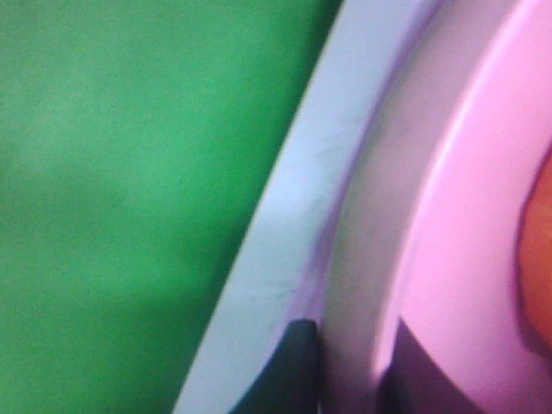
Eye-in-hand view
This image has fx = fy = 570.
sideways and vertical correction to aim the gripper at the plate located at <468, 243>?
right by 3.4 centimeters / up by 1.4 centimeters

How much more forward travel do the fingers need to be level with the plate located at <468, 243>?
2.7 centimeters

